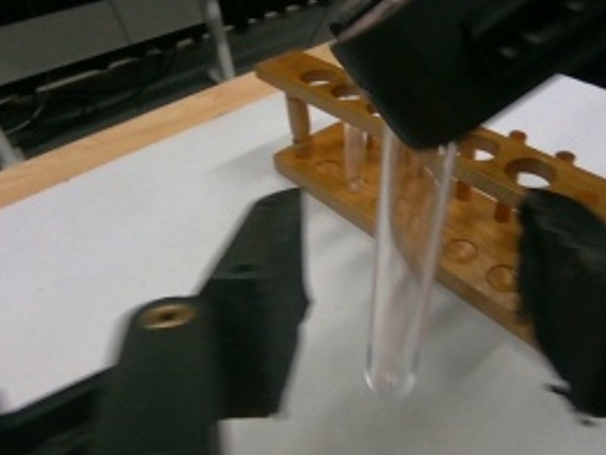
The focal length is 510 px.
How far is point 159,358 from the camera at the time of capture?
0.216 feet

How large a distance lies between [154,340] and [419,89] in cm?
5.1

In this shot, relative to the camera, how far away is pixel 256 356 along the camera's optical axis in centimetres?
8.2

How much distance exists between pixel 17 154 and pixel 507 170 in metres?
1.775

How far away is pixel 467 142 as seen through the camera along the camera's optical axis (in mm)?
236

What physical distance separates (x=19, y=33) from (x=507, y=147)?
1.663m

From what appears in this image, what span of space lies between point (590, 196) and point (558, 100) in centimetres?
25.2

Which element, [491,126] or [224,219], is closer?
[224,219]

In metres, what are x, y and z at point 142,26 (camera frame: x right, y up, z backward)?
(-0.519, 0.660, -1.708)

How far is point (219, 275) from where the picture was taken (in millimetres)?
78

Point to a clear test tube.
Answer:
(402, 270)

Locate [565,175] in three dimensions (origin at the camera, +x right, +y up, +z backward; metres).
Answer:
(0.116, 0.023, -0.209)

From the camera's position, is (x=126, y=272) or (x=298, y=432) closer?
(x=298, y=432)

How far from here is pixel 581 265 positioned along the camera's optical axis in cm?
7.3

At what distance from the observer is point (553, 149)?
35.8cm

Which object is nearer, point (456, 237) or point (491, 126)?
point (456, 237)

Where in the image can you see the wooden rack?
[477, 196]

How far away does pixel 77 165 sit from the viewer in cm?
47.2

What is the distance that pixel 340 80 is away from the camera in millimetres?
303
